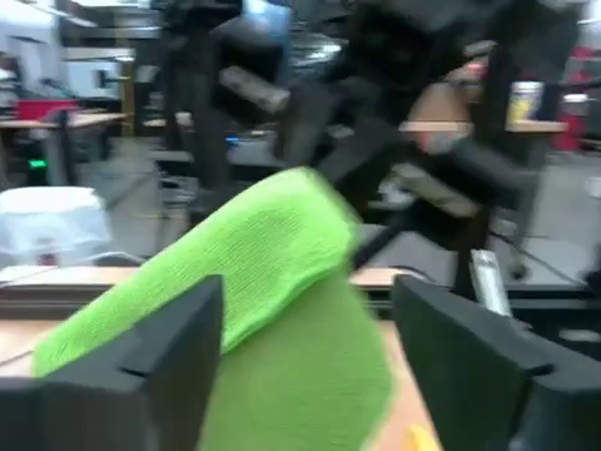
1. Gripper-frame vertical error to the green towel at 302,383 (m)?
down 0.032 meters
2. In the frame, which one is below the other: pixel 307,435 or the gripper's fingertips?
pixel 307,435
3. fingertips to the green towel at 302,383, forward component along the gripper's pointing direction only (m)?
0.005 meters
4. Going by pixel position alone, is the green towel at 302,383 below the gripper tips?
yes
